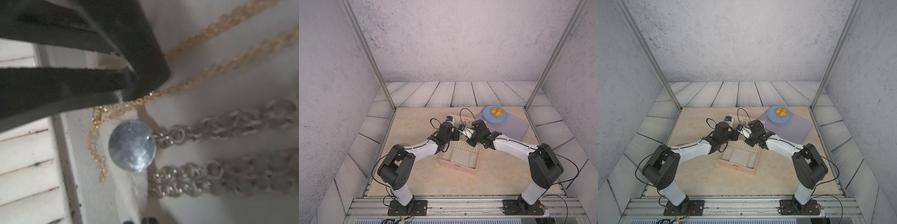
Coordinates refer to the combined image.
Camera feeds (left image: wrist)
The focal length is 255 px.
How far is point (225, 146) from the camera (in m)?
0.082
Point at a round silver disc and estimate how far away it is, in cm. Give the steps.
Position in the image: (132, 146)
Edges: (112, 132), (153, 159)
Size in pixels = √((153 - 112)² + (159 - 132)²) = 49 px
True size ≈ 1.8 cm
Distance from the camera = focal length · true size / size in pixels = 255 · 1.8 / 49 = 9.4 cm
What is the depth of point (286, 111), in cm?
6.7
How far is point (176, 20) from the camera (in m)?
0.095
